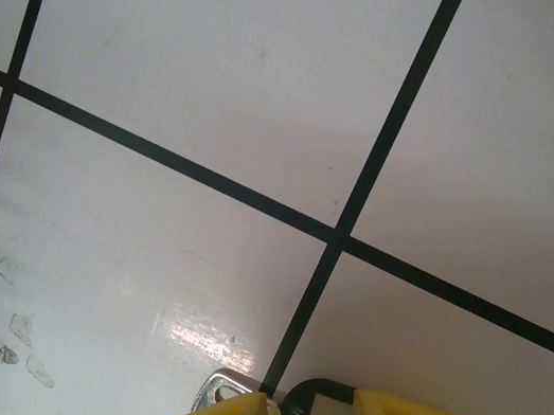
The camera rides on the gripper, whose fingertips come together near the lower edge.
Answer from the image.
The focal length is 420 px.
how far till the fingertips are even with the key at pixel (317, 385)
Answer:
11 millimetres
